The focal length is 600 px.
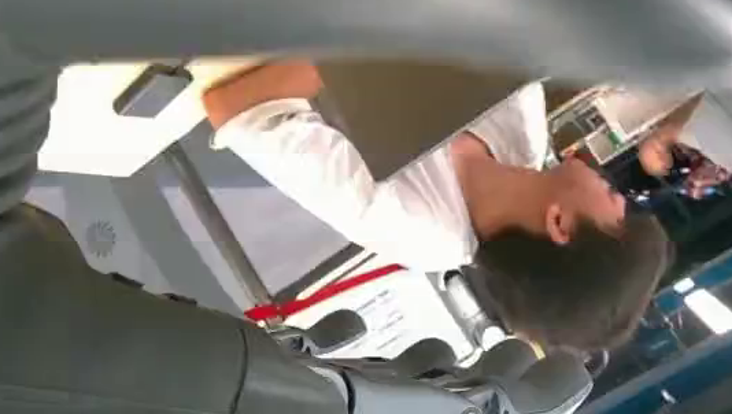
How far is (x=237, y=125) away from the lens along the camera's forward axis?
70.3 centimetres

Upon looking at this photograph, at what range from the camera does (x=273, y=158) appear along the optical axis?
2.332ft

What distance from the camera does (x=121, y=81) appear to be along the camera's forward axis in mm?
608

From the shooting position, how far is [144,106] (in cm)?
63.7

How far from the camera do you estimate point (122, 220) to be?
1.60m

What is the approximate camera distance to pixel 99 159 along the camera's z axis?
2.375 ft

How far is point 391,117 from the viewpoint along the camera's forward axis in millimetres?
432

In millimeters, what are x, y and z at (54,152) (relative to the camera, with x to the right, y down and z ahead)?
(-327, -58, 662)

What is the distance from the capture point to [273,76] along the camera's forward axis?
0.72 meters

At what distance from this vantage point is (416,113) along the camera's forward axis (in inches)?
16.67

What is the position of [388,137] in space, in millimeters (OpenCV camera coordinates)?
(17, -50, 427)
